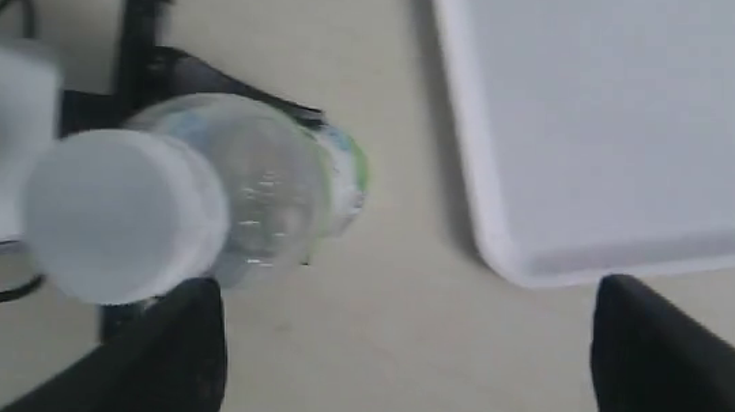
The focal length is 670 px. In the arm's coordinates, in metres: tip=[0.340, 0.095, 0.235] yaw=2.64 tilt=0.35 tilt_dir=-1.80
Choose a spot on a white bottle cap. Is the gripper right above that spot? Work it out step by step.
White bottle cap: at (125, 207)
Going straight down, the gripper lands at: (441, 190)
Error right in the image: about -0.063 m
Error up in the image: about 0.018 m, after correcting for the viewing angle (in raw pixels, the point is below the landing spot)
Image right, in the arm's axes = (cos(yaw), sin(yaw)) = (cos(2.64), sin(2.64)) = (-0.877, 0.481)
Image up, in the arm's axes = (-sin(yaw), cos(yaw)) = (-0.481, -0.877)
Move = error right * image right + error up * image up = -0.063 * (-0.877, 0.481) + 0.018 * (-0.481, -0.877) = (0.047, -0.046) m
Target = tip + move = (0.340, 0.095) + (0.047, -0.046) = (0.387, 0.049) m
Length of the move = sqrt(0.047^2 + (-0.046)^2) = 0.066 m
Lined up (within 0.02 m)? 0.066 >= 0.02, so no
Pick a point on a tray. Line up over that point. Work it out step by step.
Tray: at (637, 70)
Going straight down, the gripper lands at: (441, 190)
Error right in the image: about 0.106 m
Error up in the image: about 0.069 m
Image right, in the arm's axes = (cos(yaw), sin(yaw)) = (cos(2.64), sin(2.64)) = (-0.877, 0.481)
Image up, in the arm's axes = (-sin(yaw), cos(yaw)) = (-0.481, -0.877)
Move = error right * image right + error up * image up = 0.106 * (-0.877, 0.481) + 0.069 * (-0.481, -0.877) = (-0.126, -0.010) m
Target = tip + move = (0.340, 0.095) + (-0.126, -0.010) = (0.214, 0.085) m
Length of the move = sqrt((-0.126)^2 + (-0.010)^2) = 0.126 m
Lined up before moving (within 0.02 m)? 0.126 >= 0.02, so no
